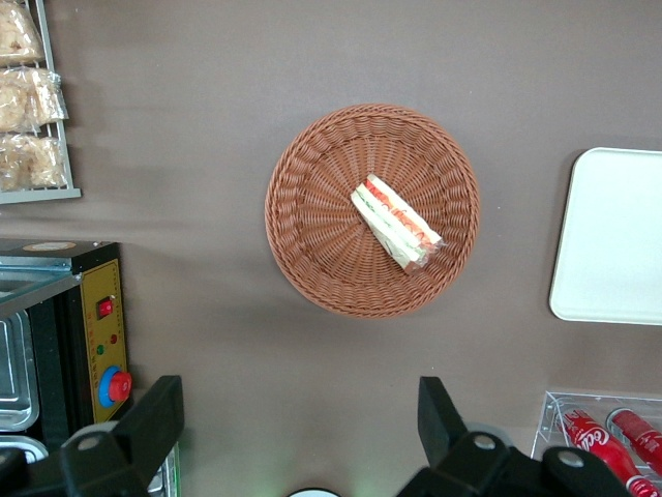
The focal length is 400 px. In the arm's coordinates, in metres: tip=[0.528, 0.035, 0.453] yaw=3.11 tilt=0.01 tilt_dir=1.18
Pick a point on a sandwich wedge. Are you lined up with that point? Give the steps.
Sandwich wedge: at (396, 222)
Where the gripper would land: (324, 237)
Offset right in the image ≈ 0.093 m
Offset up in the image ≈ 0.030 m
Image right, in the arm's axes = (cos(yaw), sin(yaw)) = (cos(3.11), sin(3.11)) = (-1.000, 0.032)
Image up, in the arm's axes = (-sin(yaw), cos(yaw)) = (-0.032, -1.000)
Move = offset right × image right + offset up × image up = 0.093 × (-1.000, 0.032) + 0.030 × (-0.032, -1.000) = (-0.094, -0.027) m
New position = tip + move = (0.528, 0.035) + (-0.094, -0.027) = (0.434, 0.008) m
Distance to move = √((-0.094)² + (-0.027)²) = 0.098 m
Lined up (within 0.02 m)? 0.098 ≥ 0.02, so no
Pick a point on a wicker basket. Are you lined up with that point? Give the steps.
Wicker basket: at (309, 238)
Where the gripper would land: (324, 237)
Offset right in the image ≈ -0.023 m
Offset up in the image ≈ -0.001 m
Image right, in the arm's axes = (cos(yaw), sin(yaw)) = (cos(3.11), sin(3.11)) = (-1.000, 0.032)
Image up, in the arm's axes = (-sin(yaw), cos(yaw)) = (-0.032, -1.000)
Move = offset right × image right + offset up × image up = -0.023 × (-1.000, 0.032) + (-0.001) × (-0.032, -1.000) = (0.023, 0.000) m
New position = tip + move = (0.528, 0.035) + (0.023, 0.000) = (0.551, 0.035) m
Distance to move = √(0.023² + 0.000²) = 0.023 m
Lined up (within 0.02 m)? 0.023 ≥ 0.02, so no
